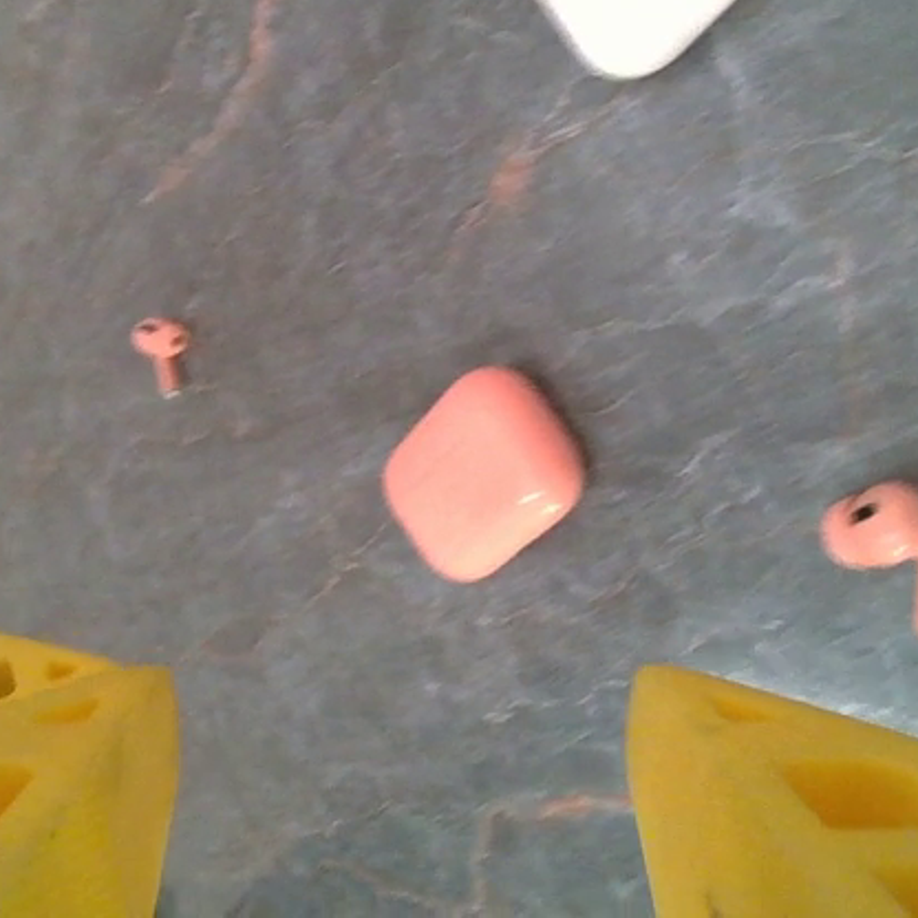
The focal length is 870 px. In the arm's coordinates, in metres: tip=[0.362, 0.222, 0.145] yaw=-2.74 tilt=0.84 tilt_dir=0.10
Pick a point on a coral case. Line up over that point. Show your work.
Coral case: pixel (484, 471)
Spot straight below the gripper: (846, 456)
Gap right in the image ≈ -0.080 m
Gap up in the image ≈ -0.018 m
Image right, in the arm's axes = (cos(yaw), sin(yaw)) = (cos(-2.74), sin(-2.74)) = (-0.920, -0.391)
Image up, in the arm's axes = (-sin(yaw), cos(yaw)) = (0.391, -0.920)
Move = gap right × image right + gap up × image up = -0.080 × (-0.920, -0.391) + (-0.018) × (0.391, -0.920) = (0.067, 0.048) m
New position = tip + move = (0.362, 0.222) + (0.067, 0.048) = (0.429, 0.270) m
Length of the move = √(0.067² + 0.048²) = 0.082 m
Lined up before the move (within 0.02 m)? 0.082 ≥ 0.02, so no
